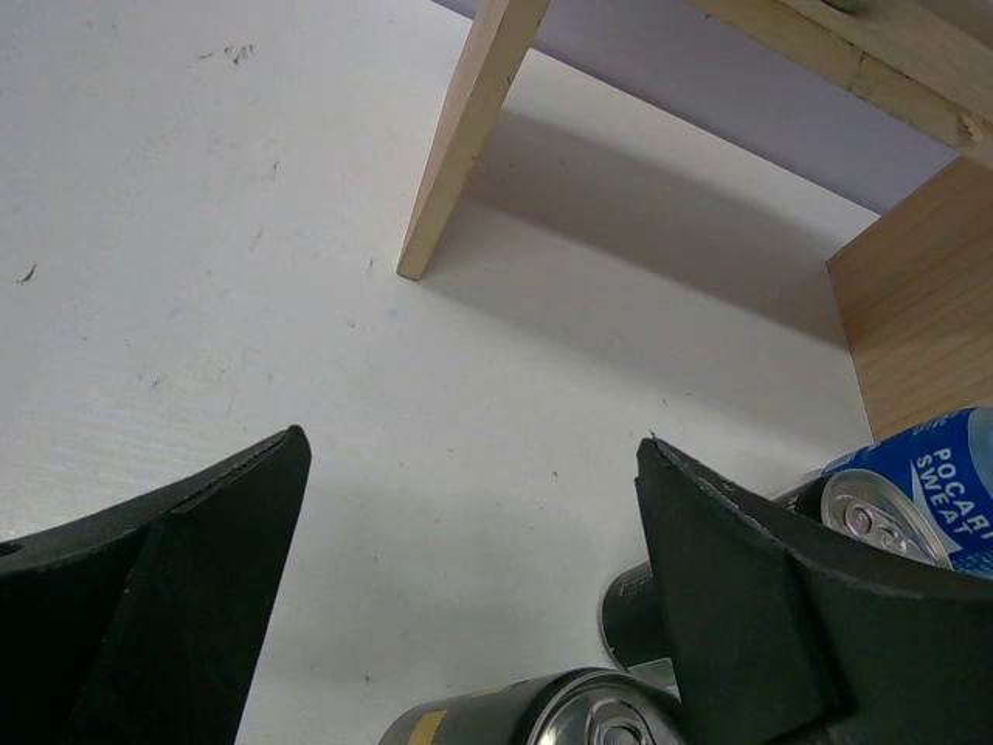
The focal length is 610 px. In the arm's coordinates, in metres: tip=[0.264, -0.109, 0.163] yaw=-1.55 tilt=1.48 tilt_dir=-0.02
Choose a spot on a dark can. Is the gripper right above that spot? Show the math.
Dark can: at (581, 706)
Spot straight below the gripper: (339, 591)
Offset right in the picture ~ 0.034 m
Offset up in the picture ~ -0.055 m
Picture right, in the arm's axes = (cos(yaw), sin(yaw)) = (cos(-1.55), sin(-1.55)) = (0.021, -1.000)
Picture up, in the arm's axes = (-sin(yaw), cos(yaw)) = (1.000, 0.021)
Move = offset right * picture right + offset up * picture up = 0.034 * (0.021, -1.000) + (-0.055) * (1.000, 0.021) = (-0.054, -0.035) m
Target = tip + move = (0.264, -0.109) + (-0.054, -0.035) = (0.210, -0.144) m
Length of the move = sqrt((-0.054)**2 + (-0.035)**2) = 0.064 m
Lined up (within 0.02 m)? 0.064 >= 0.02, so no
